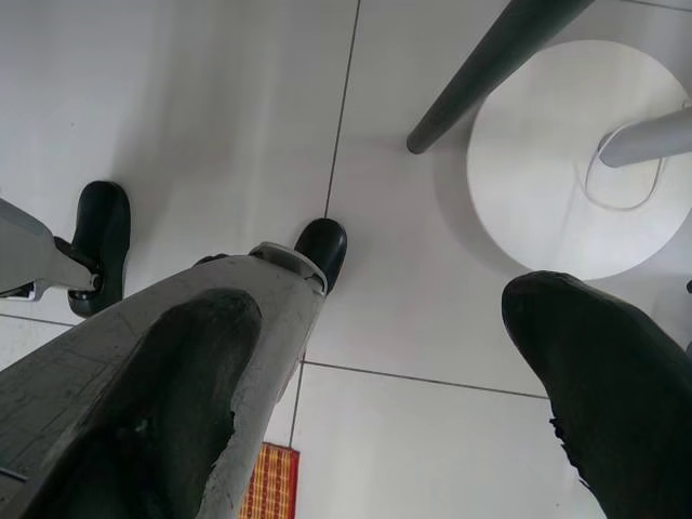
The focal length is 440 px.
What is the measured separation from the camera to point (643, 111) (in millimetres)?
553

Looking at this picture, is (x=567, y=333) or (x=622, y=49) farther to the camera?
(x=622, y=49)

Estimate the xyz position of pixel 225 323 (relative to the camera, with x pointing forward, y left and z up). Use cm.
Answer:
(8.4, 2.3, -1.4)

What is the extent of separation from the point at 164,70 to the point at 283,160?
0.677ft

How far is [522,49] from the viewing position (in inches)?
9.35

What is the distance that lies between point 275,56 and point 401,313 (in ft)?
1.32

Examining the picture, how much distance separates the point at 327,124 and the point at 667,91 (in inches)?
16.84

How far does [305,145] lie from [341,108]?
7.1 cm

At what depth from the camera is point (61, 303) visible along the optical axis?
632 millimetres

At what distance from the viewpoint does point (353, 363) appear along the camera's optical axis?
0.64m

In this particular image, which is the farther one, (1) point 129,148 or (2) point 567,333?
(1) point 129,148

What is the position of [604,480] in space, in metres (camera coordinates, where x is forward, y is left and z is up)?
(0.070, -0.042, -0.037)

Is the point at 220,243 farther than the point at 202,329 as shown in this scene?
Yes

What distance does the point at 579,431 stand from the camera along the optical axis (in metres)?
0.08

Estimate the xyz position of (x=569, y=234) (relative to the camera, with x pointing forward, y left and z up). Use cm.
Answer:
(57.2, -29.0, 2.1)

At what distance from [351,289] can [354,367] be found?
115 millimetres

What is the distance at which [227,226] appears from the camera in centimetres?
62.1

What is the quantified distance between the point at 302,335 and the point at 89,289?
484mm

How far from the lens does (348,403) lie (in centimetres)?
64.6

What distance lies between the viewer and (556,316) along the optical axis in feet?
0.28

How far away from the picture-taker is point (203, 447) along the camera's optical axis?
0.07 meters
